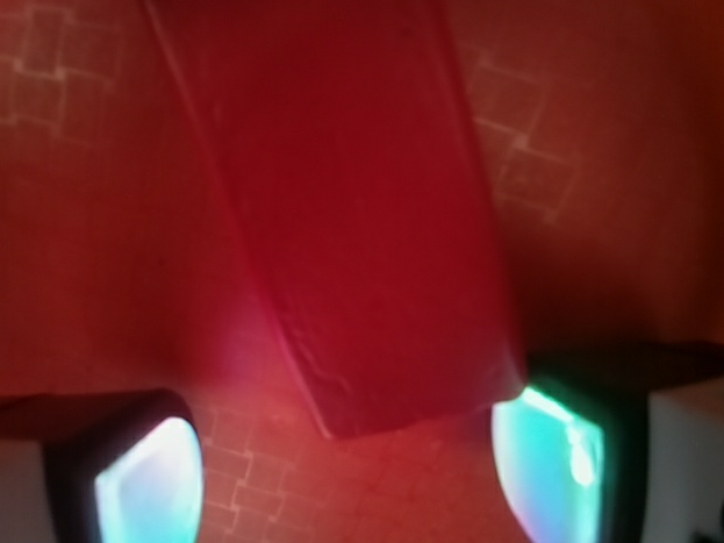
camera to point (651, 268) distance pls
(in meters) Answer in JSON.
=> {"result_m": 0.076}
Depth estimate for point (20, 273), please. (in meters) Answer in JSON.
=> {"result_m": 0.076}
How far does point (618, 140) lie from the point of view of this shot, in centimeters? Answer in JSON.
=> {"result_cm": 6.9}
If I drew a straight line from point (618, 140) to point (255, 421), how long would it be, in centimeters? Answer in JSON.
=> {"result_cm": 9.2}
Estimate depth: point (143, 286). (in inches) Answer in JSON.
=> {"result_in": 3.0}
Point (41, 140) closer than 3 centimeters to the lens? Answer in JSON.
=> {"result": false}
